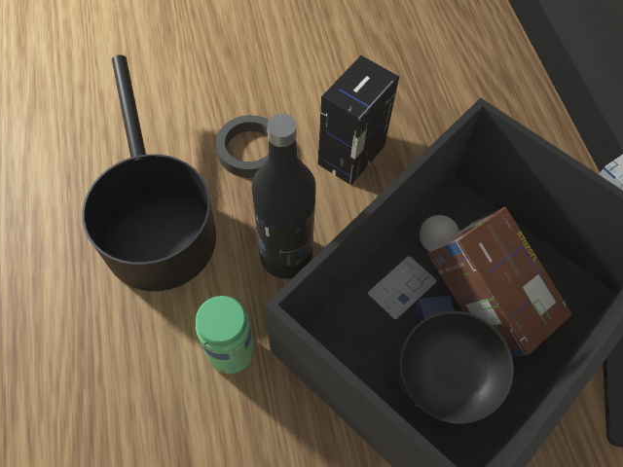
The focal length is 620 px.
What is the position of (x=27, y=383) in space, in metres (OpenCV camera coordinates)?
(-0.371, 0.197, 0.799)

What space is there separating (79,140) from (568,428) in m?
0.821

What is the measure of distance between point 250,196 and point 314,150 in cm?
13.0

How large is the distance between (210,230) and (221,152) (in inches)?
6.17

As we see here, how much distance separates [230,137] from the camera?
38.63 inches

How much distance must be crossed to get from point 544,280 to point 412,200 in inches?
7.76

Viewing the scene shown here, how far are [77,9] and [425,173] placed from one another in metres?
0.731

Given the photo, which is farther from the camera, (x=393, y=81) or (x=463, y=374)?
(x=393, y=81)

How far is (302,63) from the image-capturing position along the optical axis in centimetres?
106.5

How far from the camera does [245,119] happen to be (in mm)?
977

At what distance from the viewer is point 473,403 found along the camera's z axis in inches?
29.47

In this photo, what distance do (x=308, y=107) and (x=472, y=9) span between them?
0.375 metres

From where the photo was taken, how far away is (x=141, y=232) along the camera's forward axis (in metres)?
0.902

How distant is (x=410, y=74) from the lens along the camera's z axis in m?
1.058

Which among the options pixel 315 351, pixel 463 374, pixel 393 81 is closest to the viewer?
pixel 315 351

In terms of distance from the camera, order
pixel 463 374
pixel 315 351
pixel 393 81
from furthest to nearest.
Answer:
pixel 393 81
pixel 463 374
pixel 315 351

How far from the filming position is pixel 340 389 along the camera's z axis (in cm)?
68.9

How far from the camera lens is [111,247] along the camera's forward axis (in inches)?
35.00

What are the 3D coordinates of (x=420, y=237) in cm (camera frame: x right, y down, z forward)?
(15.3, 0.6, 88.1)

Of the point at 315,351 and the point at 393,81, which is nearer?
the point at 315,351

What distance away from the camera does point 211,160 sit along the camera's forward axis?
0.969 meters

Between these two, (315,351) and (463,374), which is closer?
(315,351)

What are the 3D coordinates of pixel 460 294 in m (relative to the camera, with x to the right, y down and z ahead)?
(0.189, 0.077, 0.793)
